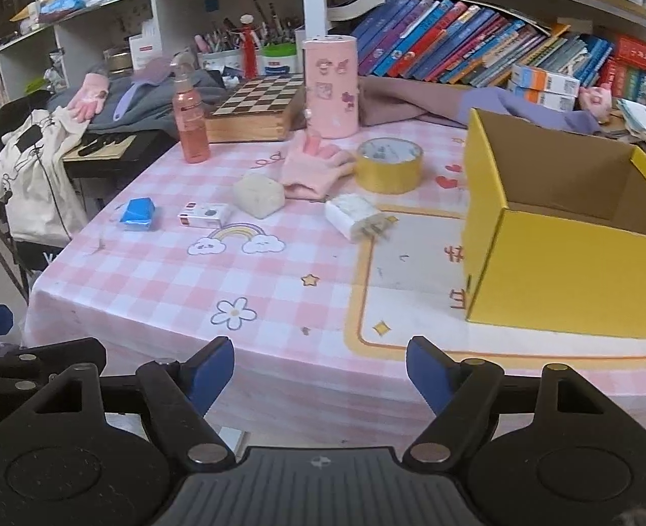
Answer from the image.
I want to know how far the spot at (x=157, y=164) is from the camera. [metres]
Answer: 0.568 metres.
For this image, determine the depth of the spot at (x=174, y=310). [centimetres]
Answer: 33.5 centimetres.
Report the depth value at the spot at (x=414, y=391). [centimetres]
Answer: 28.0 centimetres.
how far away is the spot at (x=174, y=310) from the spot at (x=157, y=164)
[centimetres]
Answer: 33.9 centimetres.
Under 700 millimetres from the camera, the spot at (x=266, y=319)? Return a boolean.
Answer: True
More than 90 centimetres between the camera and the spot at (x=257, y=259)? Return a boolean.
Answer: False
